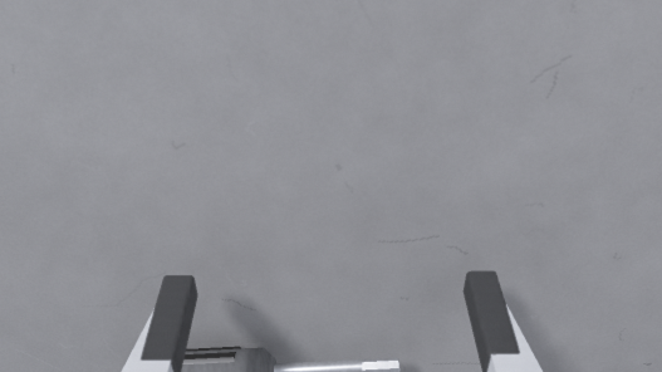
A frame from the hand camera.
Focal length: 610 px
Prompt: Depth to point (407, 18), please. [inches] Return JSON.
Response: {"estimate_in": 4.4}

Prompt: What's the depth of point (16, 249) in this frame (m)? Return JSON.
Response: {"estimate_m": 0.149}

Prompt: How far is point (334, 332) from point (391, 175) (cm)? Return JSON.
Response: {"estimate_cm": 5.6}

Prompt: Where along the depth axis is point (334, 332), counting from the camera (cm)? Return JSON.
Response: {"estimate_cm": 16.7}

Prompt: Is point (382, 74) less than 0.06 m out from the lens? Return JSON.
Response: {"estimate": false}

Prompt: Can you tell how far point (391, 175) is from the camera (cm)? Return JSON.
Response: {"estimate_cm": 13.3}

